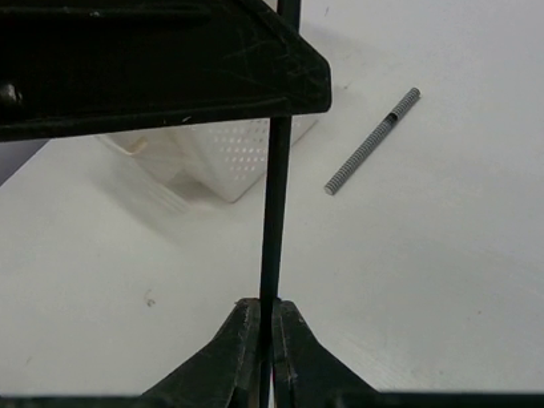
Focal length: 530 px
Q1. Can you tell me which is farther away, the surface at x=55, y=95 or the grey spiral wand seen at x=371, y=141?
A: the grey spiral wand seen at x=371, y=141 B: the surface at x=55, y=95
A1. A

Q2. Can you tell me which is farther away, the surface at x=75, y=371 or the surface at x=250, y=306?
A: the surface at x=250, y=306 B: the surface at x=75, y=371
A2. B

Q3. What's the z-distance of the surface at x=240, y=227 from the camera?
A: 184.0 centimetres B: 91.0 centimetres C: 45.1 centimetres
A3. C

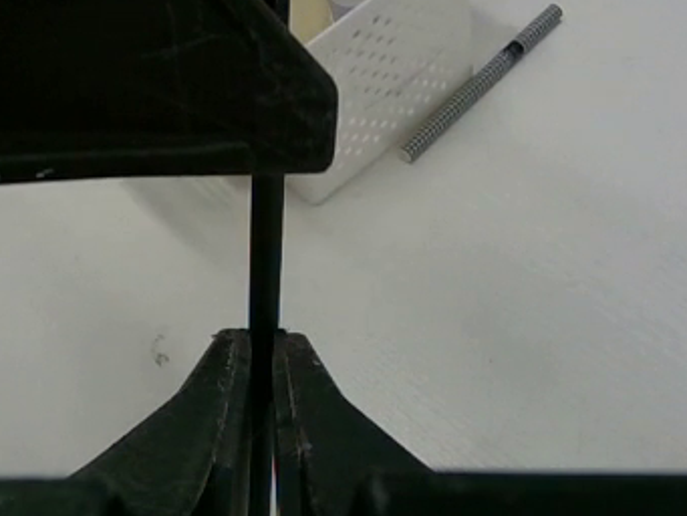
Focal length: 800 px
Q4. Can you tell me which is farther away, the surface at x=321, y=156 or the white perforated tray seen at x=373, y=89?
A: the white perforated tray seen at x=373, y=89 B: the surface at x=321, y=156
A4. A

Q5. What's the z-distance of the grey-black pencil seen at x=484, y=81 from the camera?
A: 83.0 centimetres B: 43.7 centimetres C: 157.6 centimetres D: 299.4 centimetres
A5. B

